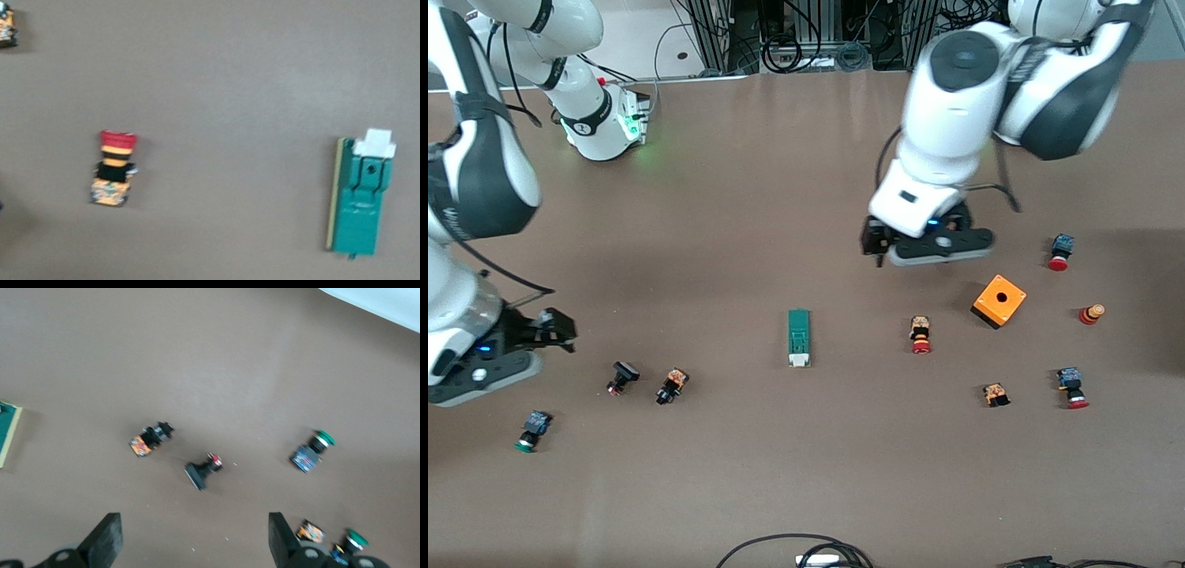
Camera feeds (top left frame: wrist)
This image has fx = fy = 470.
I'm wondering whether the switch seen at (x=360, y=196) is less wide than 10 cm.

yes

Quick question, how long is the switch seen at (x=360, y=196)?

approx. 13.6 cm

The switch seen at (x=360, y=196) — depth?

approx. 47.5 cm

